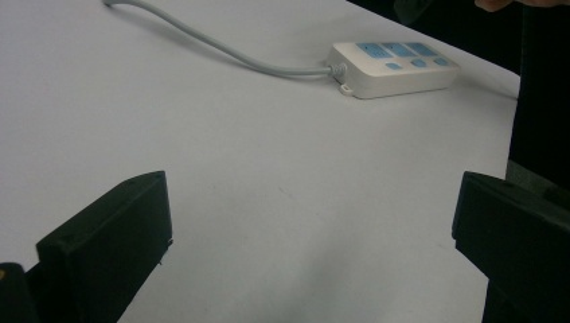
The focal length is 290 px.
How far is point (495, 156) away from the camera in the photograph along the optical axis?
284mm

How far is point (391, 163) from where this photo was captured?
0.24m

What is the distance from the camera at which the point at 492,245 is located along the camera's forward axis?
0.07m

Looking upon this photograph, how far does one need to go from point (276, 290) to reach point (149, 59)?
0.23 meters

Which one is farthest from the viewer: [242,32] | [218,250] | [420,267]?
[242,32]

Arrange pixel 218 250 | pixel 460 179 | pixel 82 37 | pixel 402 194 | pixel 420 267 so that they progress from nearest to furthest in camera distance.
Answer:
1. pixel 218 250
2. pixel 420 267
3. pixel 402 194
4. pixel 460 179
5. pixel 82 37

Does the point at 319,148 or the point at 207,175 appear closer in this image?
the point at 207,175

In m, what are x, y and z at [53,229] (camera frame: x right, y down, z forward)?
(-0.117, 0.034, 0.145)

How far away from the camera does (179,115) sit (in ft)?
0.74

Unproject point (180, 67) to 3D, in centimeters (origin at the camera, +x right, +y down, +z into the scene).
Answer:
(-9.7, -8.7, 27.0)

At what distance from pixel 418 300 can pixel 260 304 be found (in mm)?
89

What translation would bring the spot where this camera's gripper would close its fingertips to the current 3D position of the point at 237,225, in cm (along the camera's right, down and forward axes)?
(-3.7, 3.0, 5.6)

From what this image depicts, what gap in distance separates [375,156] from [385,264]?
97 millimetres

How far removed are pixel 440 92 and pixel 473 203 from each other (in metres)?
0.33

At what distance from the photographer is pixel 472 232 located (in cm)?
7.9

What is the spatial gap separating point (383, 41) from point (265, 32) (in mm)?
194

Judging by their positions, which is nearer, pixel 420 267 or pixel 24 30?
pixel 420 267

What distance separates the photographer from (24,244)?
138 millimetres

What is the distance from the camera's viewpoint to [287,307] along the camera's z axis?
0.14 metres

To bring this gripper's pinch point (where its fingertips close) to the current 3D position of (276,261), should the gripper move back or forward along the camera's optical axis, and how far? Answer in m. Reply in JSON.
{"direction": "forward", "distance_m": 0.046}

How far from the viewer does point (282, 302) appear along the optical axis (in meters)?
0.14

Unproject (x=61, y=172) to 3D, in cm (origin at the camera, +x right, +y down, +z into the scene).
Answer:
(-13.0, 0.6, 16.8)

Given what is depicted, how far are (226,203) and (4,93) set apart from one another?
0.577ft

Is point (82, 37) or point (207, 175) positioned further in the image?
point (82, 37)

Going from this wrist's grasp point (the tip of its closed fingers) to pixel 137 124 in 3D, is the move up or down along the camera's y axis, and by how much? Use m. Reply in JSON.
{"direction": "up", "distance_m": 0.034}

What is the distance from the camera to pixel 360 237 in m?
0.18

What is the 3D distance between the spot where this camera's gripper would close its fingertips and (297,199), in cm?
8.1
